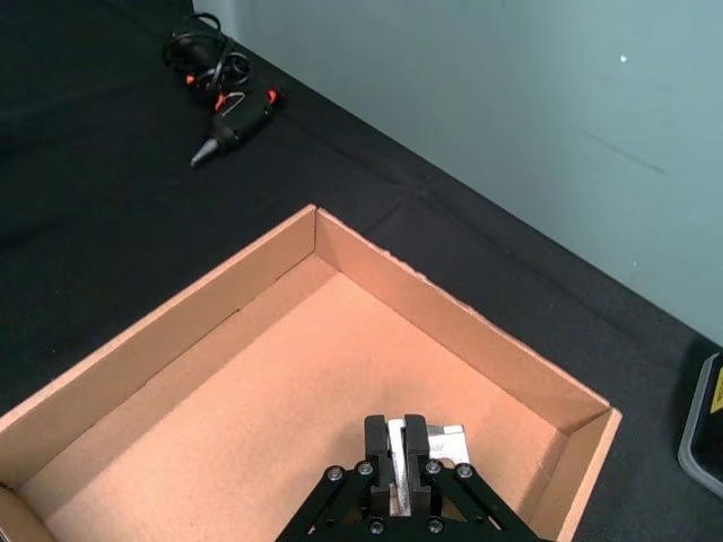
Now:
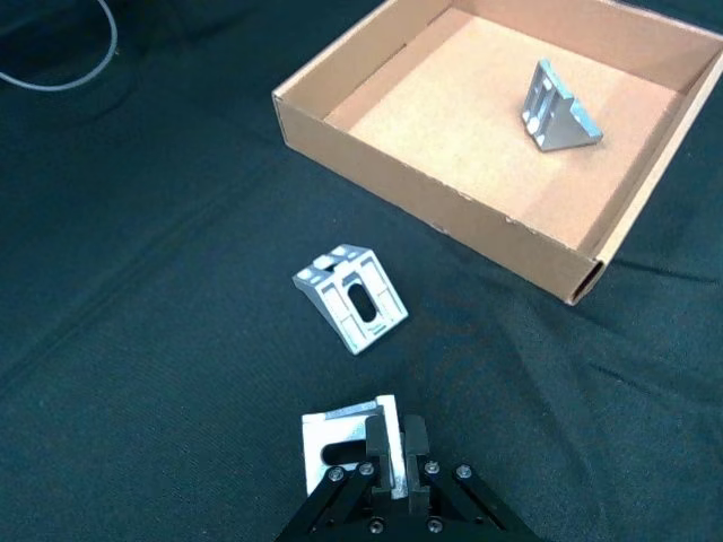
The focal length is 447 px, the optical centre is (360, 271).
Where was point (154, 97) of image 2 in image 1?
out of view
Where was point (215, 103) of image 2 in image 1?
out of view
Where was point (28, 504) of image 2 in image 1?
out of view
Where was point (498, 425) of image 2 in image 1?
out of view
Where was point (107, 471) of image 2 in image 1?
out of view
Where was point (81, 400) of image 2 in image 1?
out of view
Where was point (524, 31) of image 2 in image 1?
[391, 306]
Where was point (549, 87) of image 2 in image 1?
hidden
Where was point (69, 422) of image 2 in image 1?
out of view
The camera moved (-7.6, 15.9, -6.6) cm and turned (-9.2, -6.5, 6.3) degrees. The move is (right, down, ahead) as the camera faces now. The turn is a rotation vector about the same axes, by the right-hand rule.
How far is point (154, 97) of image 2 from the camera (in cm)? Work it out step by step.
Match in image 1: out of view, so can't triangulate
Depth ≈ 32.2 cm
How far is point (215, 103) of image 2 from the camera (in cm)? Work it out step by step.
Match in image 1: out of view, so can't triangulate
Depth ≈ 31.6 cm
